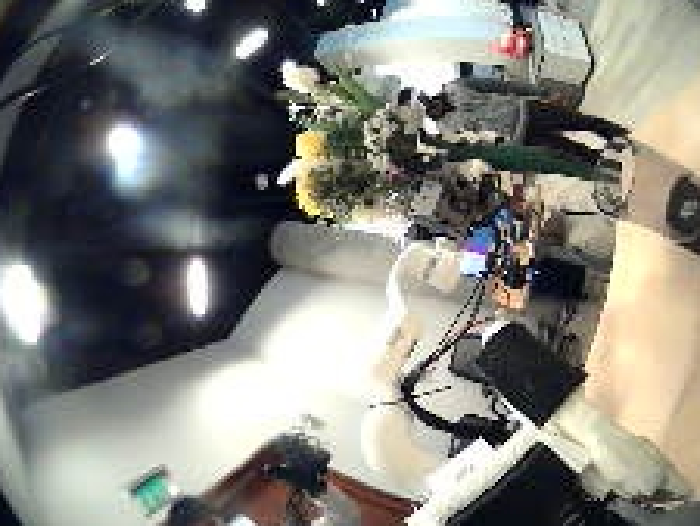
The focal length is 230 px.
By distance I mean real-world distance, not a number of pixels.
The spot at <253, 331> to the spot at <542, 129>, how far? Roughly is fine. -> Roughly 341 centimeters.
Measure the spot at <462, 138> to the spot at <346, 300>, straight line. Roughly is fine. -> Roughly 267 centimeters.
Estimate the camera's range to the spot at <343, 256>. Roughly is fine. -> Roughly 285 centimeters.
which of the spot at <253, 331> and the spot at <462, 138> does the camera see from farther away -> The spot at <253, 331>.
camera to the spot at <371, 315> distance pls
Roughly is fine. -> Roughly 261 centimeters.
